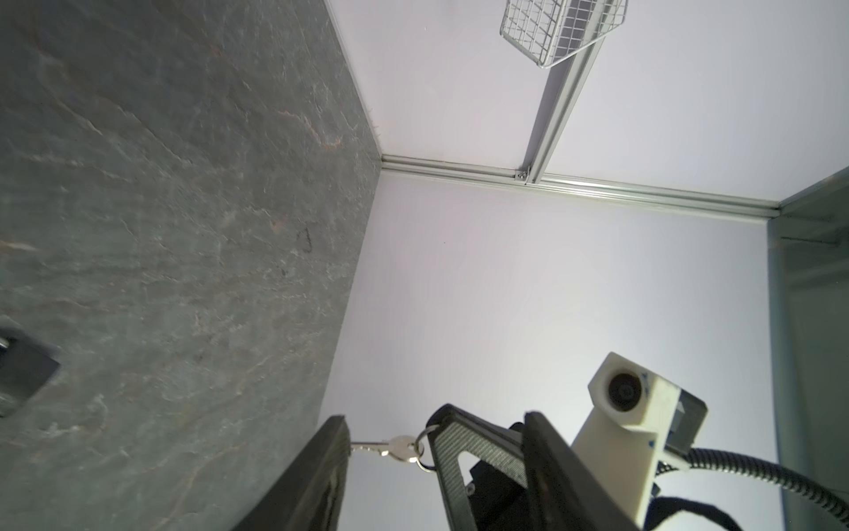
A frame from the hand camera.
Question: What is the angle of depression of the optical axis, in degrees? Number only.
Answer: 9

